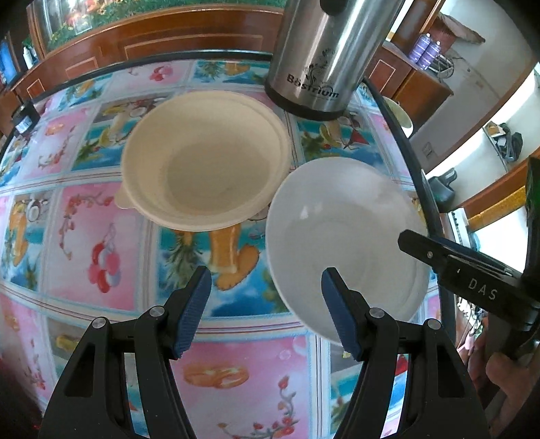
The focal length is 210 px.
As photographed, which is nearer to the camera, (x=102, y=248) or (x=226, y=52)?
(x=102, y=248)

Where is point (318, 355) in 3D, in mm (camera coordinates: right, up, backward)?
(43, -118, -153)

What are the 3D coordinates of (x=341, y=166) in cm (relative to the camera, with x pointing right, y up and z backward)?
(6.0, 4.5, -16.8)

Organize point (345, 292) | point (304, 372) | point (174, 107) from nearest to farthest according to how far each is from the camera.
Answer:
point (345, 292) < point (304, 372) < point (174, 107)

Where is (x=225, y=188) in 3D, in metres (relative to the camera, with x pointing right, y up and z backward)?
(-0.042, 0.029, -0.194)

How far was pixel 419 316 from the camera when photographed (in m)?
0.181

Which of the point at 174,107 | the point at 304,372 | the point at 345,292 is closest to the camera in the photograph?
the point at 345,292

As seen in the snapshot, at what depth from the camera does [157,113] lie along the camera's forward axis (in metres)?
0.160

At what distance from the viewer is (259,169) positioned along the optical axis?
196 mm

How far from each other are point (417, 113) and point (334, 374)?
145.8cm

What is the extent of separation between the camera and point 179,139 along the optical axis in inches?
7.62

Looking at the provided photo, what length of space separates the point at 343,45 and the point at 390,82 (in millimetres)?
1053

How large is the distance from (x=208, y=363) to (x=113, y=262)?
0.119m

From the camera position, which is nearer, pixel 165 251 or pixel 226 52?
pixel 165 251

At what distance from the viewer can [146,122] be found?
0.155 metres

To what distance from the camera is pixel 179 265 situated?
16.1 centimetres

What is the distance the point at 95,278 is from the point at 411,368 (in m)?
0.227

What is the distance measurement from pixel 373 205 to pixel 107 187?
26.7 cm

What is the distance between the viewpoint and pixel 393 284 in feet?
0.526

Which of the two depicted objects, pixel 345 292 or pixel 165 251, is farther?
pixel 165 251

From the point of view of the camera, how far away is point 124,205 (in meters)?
0.167

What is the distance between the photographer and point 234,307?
0.518 feet

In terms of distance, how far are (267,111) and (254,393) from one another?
0.248m
